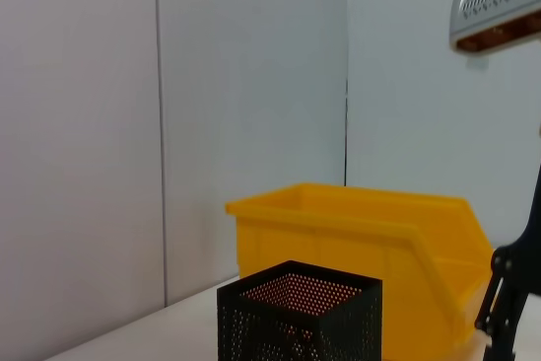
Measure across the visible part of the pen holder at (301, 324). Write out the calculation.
Physical size ≈ 9.6 cm
Opposite edges: (218, 333), (380, 333)
Size in the image = 380 − 218 = 162 px
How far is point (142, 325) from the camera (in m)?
0.569
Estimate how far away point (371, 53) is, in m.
0.932
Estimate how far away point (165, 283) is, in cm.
62.0
